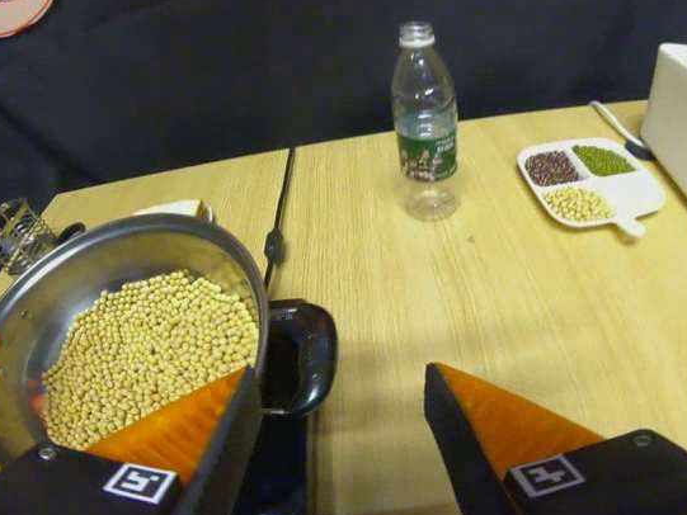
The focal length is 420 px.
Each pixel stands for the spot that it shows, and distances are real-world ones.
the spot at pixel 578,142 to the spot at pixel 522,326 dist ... 30.4 cm
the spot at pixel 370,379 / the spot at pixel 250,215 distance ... 29.3 cm
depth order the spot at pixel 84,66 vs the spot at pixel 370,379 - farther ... The spot at pixel 84,66
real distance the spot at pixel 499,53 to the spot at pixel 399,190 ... 31.1 cm
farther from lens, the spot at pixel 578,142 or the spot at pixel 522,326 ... The spot at pixel 578,142
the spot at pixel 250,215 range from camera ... 50.9 cm
